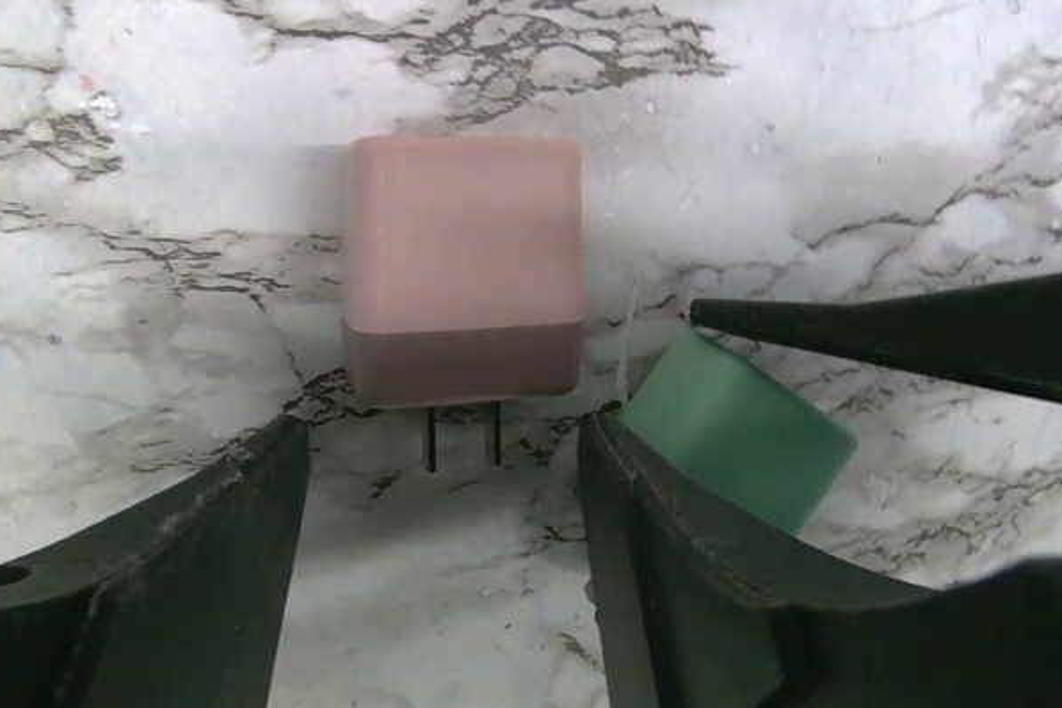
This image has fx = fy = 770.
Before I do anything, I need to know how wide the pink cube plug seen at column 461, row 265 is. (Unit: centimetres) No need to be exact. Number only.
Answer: 4
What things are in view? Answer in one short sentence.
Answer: A pink plug, a green block and dark gripper parts are in view on a marble-patterned surface.
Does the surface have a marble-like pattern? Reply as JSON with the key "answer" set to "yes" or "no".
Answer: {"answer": "yes"}
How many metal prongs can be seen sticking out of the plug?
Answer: Two prongs.
